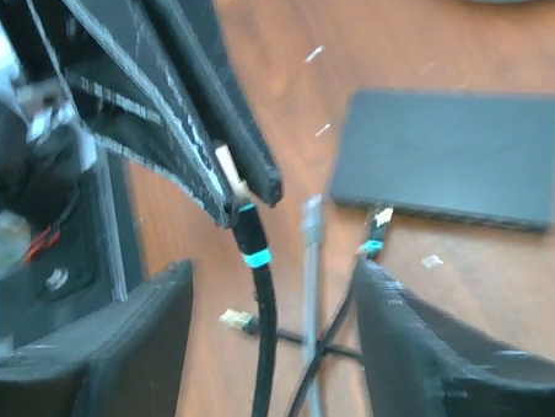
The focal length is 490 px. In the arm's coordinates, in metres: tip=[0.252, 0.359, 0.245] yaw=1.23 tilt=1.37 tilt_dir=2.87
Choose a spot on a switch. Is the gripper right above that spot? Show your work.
Switch: at (451, 160)
Going straight down, the gripper lands at: (373, 376)
Offset right in the image ≈ 0.074 m
Offset up in the image ≈ 0.142 m
Image right, in the arm's axes = (cos(yaw), sin(yaw)) = (cos(1.23), sin(1.23)) = (0.334, 0.942)
Image up, in the arm's axes = (-sin(yaw), cos(yaw)) = (-0.942, 0.334)
Move = offset right · image right + offset up · image up = 0.074 · (0.334, 0.942) + 0.142 · (-0.942, 0.334) = (-0.109, 0.117) m
New position = tip + move = (0.252, 0.359) + (-0.109, 0.117) = (0.143, 0.476) m
Distance to move = √((-0.109)² + 0.117²) = 0.160 m
Lined up (within 0.02 m)? 0.160 ≥ 0.02, so no
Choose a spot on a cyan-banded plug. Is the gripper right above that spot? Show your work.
Cyan-banded plug: at (376, 225)
Going straight down, the gripper lands at: (373, 376)
Offset right in the image ≈ 0.014 m
Offset up in the image ≈ 0.103 m
Image right, in the arm's axes = (cos(yaw), sin(yaw)) = (cos(1.23), sin(1.23)) = (0.334, 0.942)
Image up, in the arm's axes = (-sin(yaw), cos(yaw)) = (-0.942, 0.334)
Move = offset right · image right + offset up · image up = 0.014 · (0.334, 0.942) + 0.103 · (-0.942, 0.334) = (-0.092, 0.048) m
New position = tip + move = (0.252, 0.359) + (-0.092, 0.048) = (0.160, 0.407) m
Distance to move = √((-0.092)² + 0.048²) = 0.104 m
Lined up (within 0.02 m)? 0.104 ≥ 0.02, so no
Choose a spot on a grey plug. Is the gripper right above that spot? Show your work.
Grey plug: at (310, 217)
Going straight down, the gripper lands at: (373, 376)
Offset right in the image ≈ -0.040 m
Offset up in the image ≈ 0.126 m
Image right, in the arm's axes = (cos(yaw), sin(yaw)) = (cos(1.23), sin(1.23)) = (0.334, 0.942)
Image up, in the arm's axes = (-sin(yaw), cos(yaw)) = (-0.942, 0.334)
Move = offset right · image right + offset up · image up = -0.040 · (0.334, 0.942) + 0.126 · (-0.942, 0.334) = (-0.132, 0.004) m
New position = tip + move = (0.252, 0.359) + (-0.132, 0.004) = (0.120, 0.363) m
Distance to move = √((-0.132)² + 0.004²) = 0.132 m
Lined up (within 0.02 m)? 0.132 ≥ 0.02, so no
